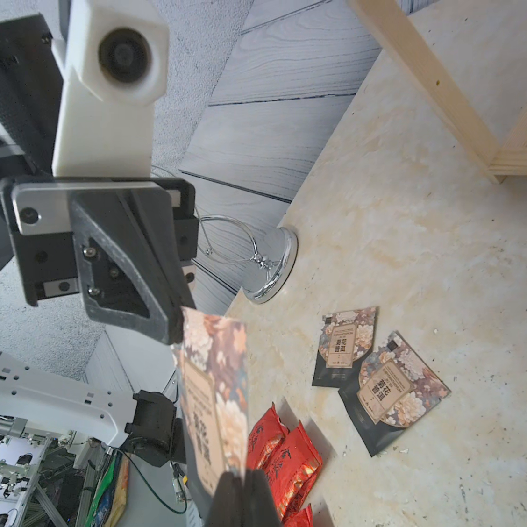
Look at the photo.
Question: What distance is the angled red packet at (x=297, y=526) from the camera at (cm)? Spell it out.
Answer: thirty centimetres

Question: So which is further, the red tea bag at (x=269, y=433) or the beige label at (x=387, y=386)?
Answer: the red tea bag

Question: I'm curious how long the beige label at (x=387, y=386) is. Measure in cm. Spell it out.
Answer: five centimetres

